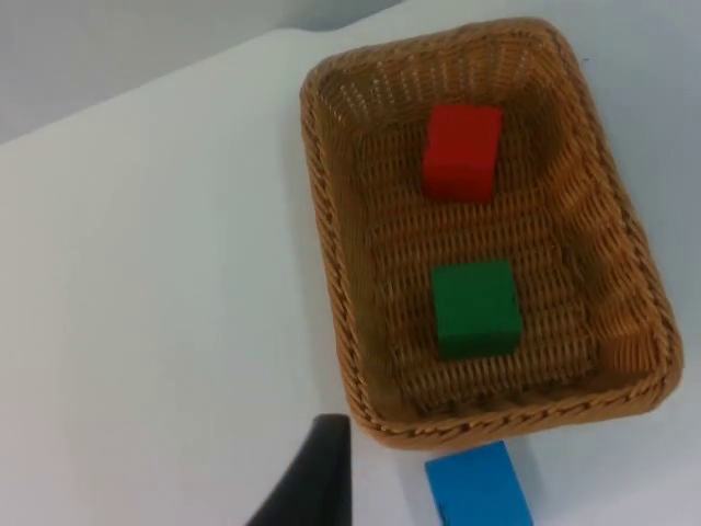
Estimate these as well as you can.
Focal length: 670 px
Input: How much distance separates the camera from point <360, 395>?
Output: 39.9 centimetres from the camera.
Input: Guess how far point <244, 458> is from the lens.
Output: Roughly 45.6 centimetres.
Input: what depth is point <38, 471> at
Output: Roughly 46.9 centimetres from the viewpoint.
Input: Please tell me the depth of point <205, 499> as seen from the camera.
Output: Its depth is about 44.8 centimetres.
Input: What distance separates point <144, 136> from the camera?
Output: Its depth is about 57.4 centimetres.
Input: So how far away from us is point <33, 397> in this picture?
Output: Somewhere near 49.1 centimetres.
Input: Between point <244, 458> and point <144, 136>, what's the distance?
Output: approx 28.9 centimetres
